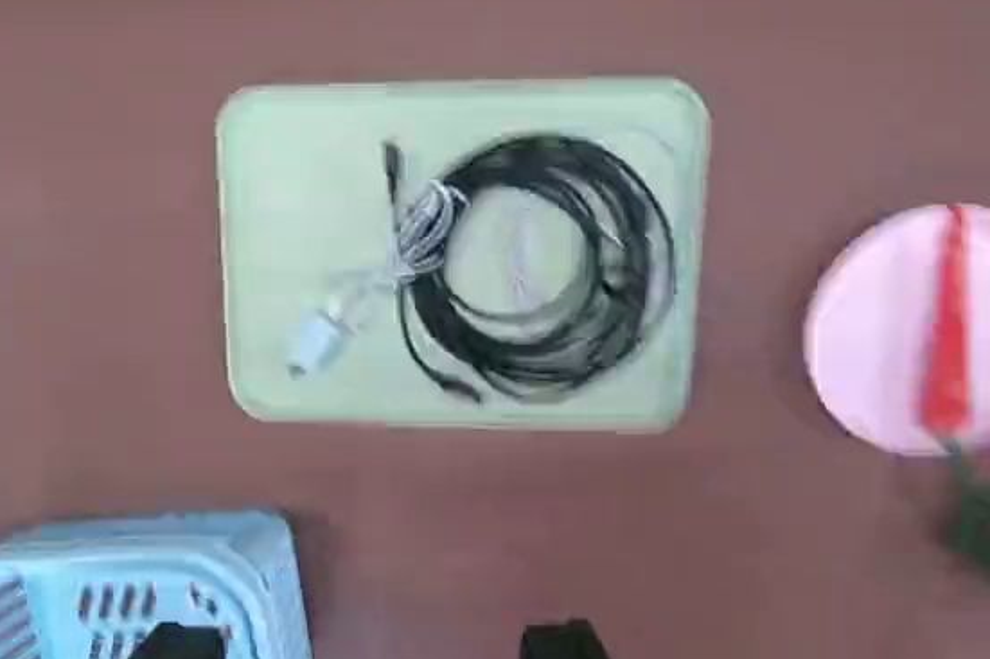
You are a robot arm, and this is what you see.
Prompt: Turning the image 90 degrees clockwise, in which half would the charger land, top or bottom?
Response: Top.

Prompt: The charger sits toward which compass direction, east or west, if this photo was taken with the camera level and looking south?
Response: East.

